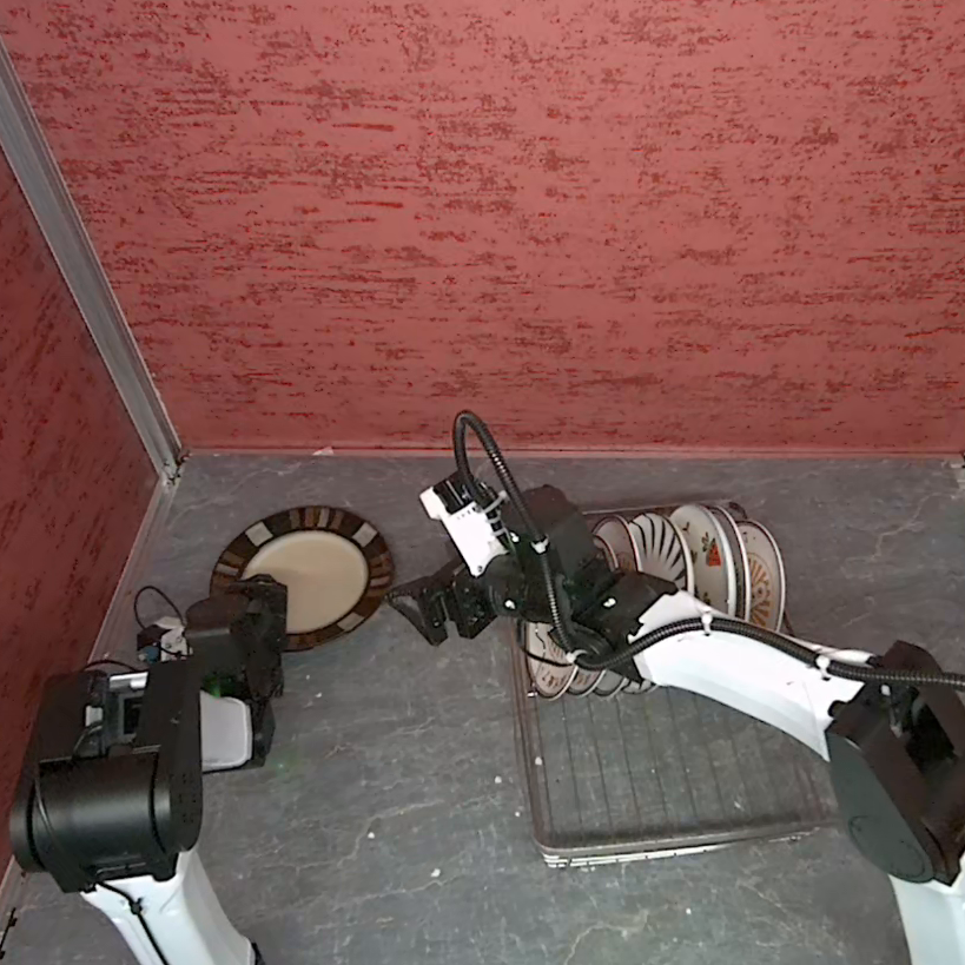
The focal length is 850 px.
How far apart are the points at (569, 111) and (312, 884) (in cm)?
83.6
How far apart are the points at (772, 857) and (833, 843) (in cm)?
6.5
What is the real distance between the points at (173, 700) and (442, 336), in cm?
69.1
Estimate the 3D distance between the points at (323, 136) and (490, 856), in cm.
77.9
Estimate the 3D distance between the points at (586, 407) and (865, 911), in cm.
71.4
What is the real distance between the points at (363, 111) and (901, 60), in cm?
55.2
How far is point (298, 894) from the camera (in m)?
0.848
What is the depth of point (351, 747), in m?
0.952
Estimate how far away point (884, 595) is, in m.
1.102
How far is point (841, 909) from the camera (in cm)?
84.2
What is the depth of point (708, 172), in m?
0.946
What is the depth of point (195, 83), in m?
0.879
